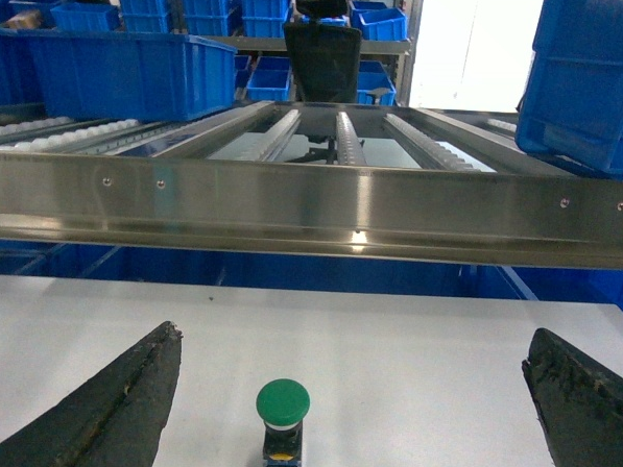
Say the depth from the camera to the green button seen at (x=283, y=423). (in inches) 10.9 in, roughly.
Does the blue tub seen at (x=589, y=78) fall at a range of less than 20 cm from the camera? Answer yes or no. no
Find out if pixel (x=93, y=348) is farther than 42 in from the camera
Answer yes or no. no
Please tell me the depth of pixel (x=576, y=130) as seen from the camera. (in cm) That's 43.6 cm.
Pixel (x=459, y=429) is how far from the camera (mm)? It's roughly 359 mm from the lens.
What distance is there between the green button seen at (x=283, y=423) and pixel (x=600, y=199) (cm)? I get 38.7 cm.
